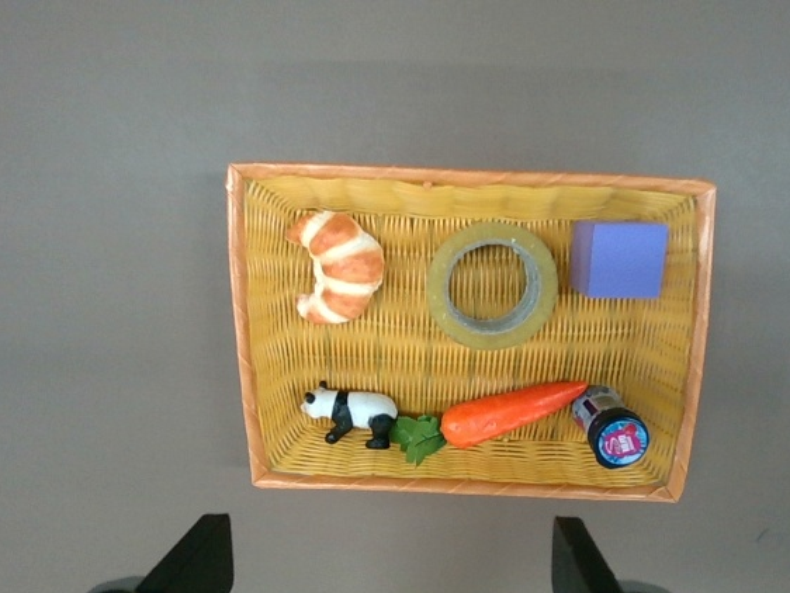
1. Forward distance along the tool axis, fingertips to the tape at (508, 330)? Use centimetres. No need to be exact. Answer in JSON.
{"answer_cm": 31}
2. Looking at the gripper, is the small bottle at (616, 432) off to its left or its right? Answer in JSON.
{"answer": "right"}
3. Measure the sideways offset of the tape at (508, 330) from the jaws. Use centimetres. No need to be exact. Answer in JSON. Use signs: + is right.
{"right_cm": 8}
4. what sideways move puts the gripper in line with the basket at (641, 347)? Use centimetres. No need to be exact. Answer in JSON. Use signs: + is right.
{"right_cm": 21}
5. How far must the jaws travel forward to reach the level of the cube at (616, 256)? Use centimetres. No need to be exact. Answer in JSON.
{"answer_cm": 29}
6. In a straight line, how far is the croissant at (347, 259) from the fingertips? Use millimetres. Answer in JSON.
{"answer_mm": 327}
